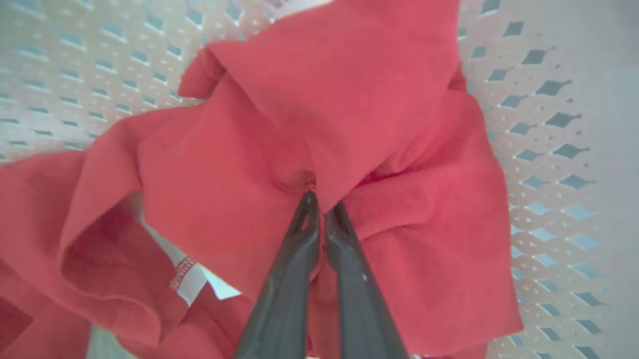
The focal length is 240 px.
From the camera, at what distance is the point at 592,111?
0.077 metres
